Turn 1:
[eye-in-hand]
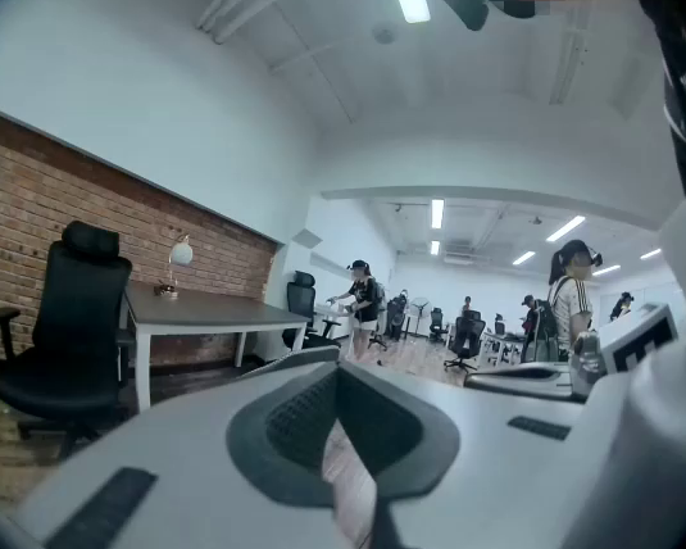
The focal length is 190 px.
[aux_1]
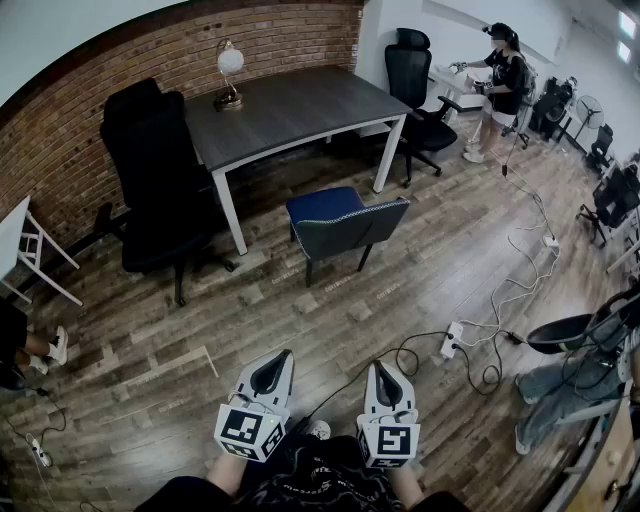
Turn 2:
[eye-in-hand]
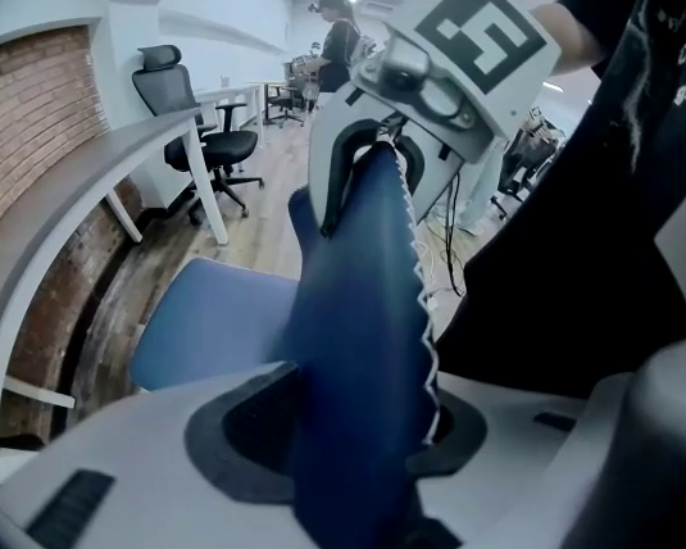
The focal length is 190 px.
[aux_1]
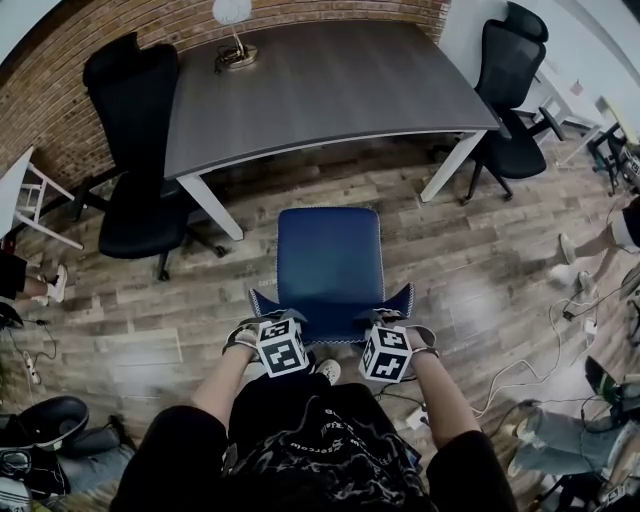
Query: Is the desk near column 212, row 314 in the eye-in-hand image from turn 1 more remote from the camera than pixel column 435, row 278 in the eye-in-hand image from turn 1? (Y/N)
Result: N
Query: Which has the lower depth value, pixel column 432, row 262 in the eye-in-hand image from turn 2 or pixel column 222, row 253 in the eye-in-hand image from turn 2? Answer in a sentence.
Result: Between pixel column 432, row 262 in the eye-in-hand image from turn 2 and pixel column 222, row 253 in the eye-in-hand image from turn 2, the one that comes first in depth is pixel column 222, row 253 in the eye-in-hand image from turn 2.
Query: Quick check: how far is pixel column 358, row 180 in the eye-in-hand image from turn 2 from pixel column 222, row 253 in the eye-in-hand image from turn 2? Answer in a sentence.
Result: The distance of pixel column 358, row 180 in the eye-in-hand image from turn 2 from pixel column 222, row 253 in the eye-in-hand image from turn 2 is about 1.11 m.
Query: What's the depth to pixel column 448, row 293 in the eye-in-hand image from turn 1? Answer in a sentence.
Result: The distance between the lens and pixel column 448, row 293 in the eye-in-hand image from turn 1 is 5.32 m.
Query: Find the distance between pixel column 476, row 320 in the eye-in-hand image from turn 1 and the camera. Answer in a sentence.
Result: Pixel column 476, row 320 in the eye-in-hand image from turn 1 appears at a camera distance of 2.79 m.
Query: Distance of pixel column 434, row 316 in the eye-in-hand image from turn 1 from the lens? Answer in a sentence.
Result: Pixel column 434, row 316 in the eye-in-hand image from turn 1 is at a depth of 5.32 m.
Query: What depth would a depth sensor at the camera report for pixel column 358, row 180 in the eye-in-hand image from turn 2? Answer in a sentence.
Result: Judging by eye, pixel column 358, row 180 in the eye-in-hand image from turn 2 is 0.13 m from the camera.
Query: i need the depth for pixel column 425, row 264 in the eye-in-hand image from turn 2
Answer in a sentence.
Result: The range from the camera to pixel column 425, row 264 in the eye-in-hand image from turn 2 is 1.17 m.
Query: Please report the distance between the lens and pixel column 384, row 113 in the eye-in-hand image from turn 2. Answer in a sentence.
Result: Pixel column 384, row 113 in the eye-in-hand image from turn 2 lies at roughly 0.11 m from the camera.
